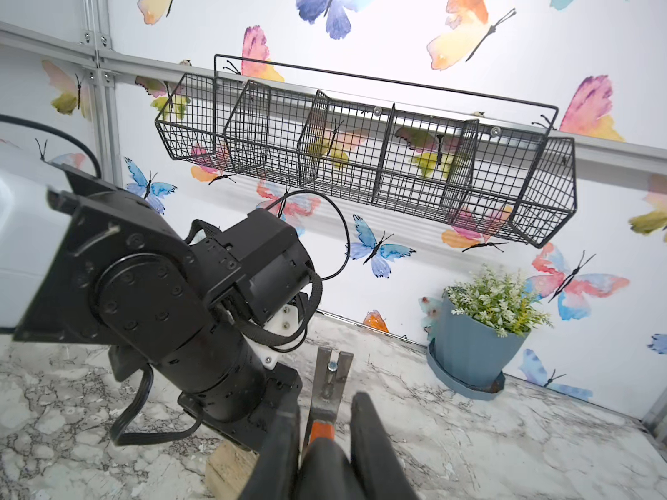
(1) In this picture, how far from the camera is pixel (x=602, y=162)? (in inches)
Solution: Depth: 16 in.
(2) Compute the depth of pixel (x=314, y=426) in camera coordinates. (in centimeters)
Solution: It's roughly 8 cm from the lens.
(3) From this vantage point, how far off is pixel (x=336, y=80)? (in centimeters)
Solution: Pixel (x=336, y=80) sits about 49 cm away.
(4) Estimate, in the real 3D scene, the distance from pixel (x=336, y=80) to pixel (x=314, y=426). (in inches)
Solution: Around 20 in.
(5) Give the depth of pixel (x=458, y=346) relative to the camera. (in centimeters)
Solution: Approximately 48 cm.
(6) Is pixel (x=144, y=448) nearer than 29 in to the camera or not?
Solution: Yes
